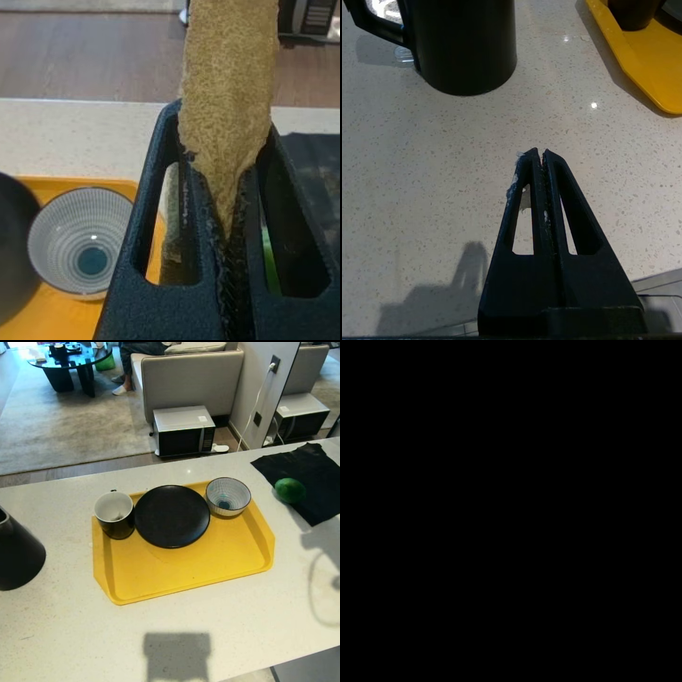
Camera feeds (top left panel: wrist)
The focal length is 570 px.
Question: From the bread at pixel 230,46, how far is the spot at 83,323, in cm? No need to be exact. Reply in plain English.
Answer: Measured in 3D, the distance from the bread at pixel 230,46 to the spot at 83,323 is 50 cm.

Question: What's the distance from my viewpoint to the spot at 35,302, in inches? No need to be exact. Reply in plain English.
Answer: In this image, the depth of the spot at 35,302 is roughly 23 in.

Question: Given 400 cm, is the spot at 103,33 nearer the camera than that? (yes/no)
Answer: Yes

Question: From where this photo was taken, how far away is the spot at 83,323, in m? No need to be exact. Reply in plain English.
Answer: The spot at 83,323 is at a depth of 0.57 m.

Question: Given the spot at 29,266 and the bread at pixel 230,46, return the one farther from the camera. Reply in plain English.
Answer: Of the pair the spot at 29,266 and the bread at pixel 230,46, the one farther out is the spot at 29,266.

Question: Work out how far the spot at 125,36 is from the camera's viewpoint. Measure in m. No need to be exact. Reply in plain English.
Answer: In camera coordinates, the spot at 125,36 has a depth of 1.93 m.

